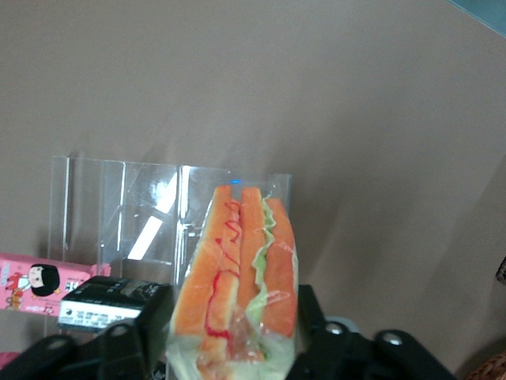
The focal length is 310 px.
Is the separation between the sandwich at (234, 318) and the tool tip below 2 cm? (yes/no)
=> no
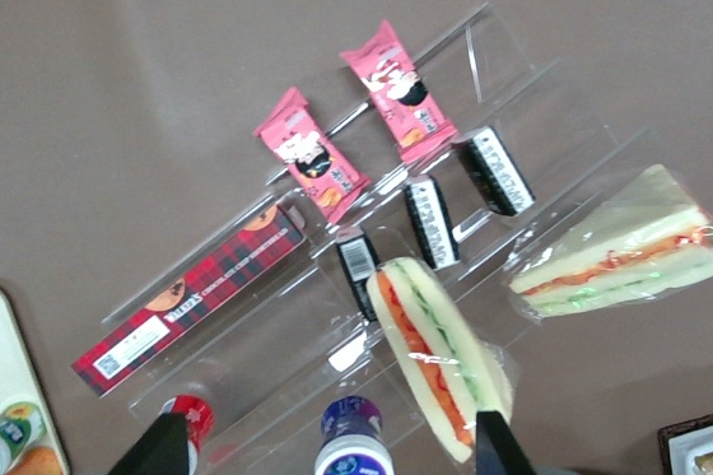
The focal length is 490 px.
Is the separation between the sandwich at (648, 241) and the tool tip below 40 cm? (yes/no)
=> yes
